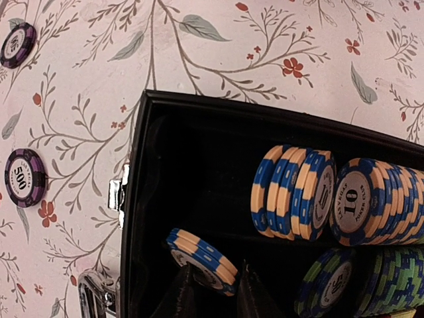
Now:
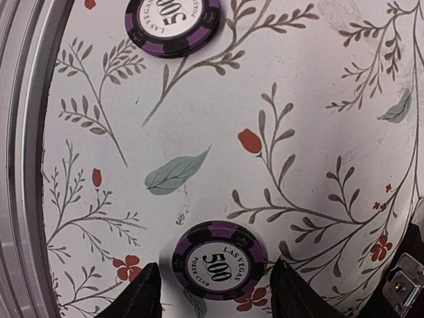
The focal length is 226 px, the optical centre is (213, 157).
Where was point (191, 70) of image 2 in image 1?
[20, 71]
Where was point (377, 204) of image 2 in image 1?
[114, 123]
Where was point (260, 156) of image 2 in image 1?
[40, 105]
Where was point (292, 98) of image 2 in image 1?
[56, 69]
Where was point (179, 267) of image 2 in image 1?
[7, 180]
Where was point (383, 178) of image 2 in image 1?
[116, 101]
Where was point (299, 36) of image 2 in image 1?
[65, 35]
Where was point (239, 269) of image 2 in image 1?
[28, 178]
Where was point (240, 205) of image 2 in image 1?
[32, 136]
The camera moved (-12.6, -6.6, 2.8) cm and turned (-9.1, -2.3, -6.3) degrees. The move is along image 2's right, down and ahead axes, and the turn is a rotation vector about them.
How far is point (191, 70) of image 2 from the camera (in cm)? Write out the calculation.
In image 1: (20, 71)
Lens distortion: too large to triangulate
Depth ≈ 8.6 cm
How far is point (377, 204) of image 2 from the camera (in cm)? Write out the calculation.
In image 1: (114, 123)
Lens distortion: too large to triangulate
Depth ≈ 8.7 cm
